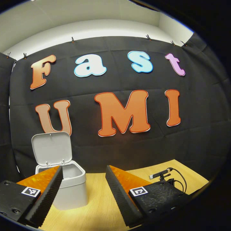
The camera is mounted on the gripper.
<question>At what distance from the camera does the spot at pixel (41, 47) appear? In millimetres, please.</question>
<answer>It's 794 mm away.</answer>
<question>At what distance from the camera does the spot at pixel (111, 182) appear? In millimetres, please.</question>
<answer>It's 106 mm away.</answer>
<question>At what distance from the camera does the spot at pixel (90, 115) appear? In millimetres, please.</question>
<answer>It's 692 mm away.</answer>
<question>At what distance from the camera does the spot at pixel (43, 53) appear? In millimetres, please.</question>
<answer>It's 733 mm away.</answer>
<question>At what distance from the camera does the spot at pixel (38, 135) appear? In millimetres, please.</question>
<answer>It's 419 mm away.</answer>
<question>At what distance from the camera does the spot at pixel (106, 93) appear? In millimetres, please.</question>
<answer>It's 693 mm away.</answer>
